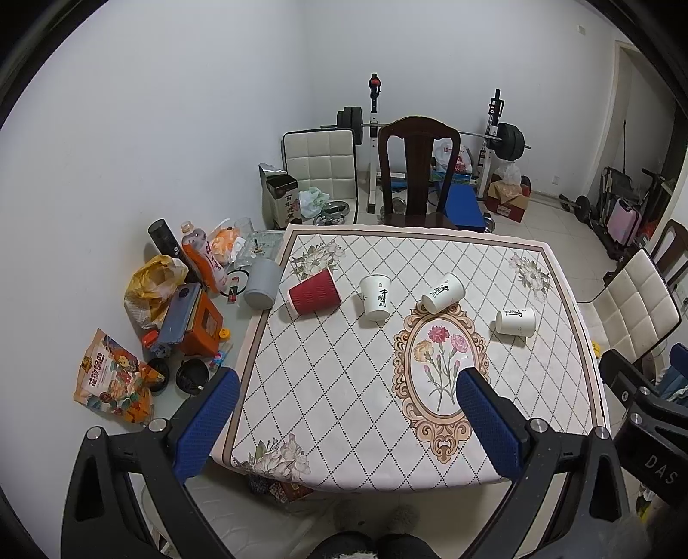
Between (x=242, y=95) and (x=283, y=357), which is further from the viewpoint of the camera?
(x=242, y=95)

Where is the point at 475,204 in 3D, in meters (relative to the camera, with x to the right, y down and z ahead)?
(0.988, -0.660, 1.755)

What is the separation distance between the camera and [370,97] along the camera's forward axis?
64.55 inches

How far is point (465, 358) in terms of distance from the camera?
526 millimetres

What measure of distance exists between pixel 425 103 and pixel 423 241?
1.818 meters

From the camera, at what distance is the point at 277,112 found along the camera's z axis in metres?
1.167

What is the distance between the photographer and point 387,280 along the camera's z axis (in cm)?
60.2

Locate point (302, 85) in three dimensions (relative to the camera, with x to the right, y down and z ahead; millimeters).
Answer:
(-303, -1459, 1444)

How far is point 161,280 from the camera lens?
0.526 metres

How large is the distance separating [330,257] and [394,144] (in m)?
1.995

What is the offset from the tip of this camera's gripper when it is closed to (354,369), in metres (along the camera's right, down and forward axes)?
(0.020, 0.129, 0.404)

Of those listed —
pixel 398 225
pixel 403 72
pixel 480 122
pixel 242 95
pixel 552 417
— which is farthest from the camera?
pixel 480 122

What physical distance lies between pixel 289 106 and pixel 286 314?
4.528 feet

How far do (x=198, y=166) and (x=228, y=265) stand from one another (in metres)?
0.346

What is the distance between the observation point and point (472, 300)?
24.40 inches

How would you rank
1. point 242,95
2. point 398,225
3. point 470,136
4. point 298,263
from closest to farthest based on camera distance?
point 298,263, point 242,95, point 398,225, point 470,136

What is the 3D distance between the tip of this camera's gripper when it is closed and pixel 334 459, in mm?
399

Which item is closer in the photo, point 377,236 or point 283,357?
point 283,357

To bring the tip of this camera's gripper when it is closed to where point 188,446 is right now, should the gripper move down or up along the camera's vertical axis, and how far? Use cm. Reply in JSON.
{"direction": "down", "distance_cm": 2.0}

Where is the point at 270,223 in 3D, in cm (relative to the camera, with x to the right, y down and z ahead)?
(-38.5, -34.6, 128.5)

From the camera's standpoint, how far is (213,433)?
0.088 metres

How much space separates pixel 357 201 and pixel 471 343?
3.832ft

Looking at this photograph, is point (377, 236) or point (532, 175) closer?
point (377, 236)

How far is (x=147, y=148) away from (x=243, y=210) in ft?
1.885

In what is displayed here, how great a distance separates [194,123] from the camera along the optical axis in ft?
1.960

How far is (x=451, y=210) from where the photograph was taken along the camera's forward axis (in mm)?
1696

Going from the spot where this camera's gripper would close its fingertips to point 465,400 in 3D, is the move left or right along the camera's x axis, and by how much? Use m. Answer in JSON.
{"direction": "right", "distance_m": 0.057}
